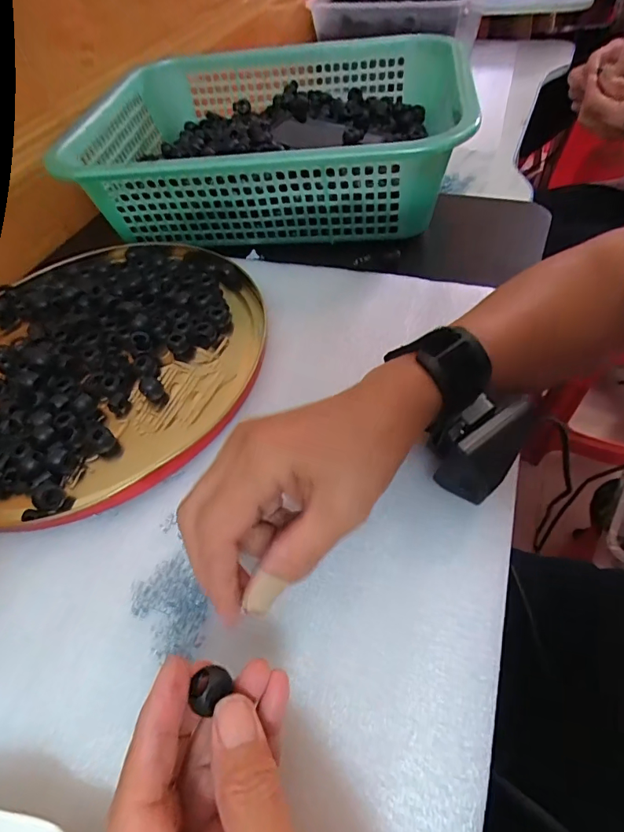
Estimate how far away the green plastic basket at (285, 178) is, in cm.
46.5
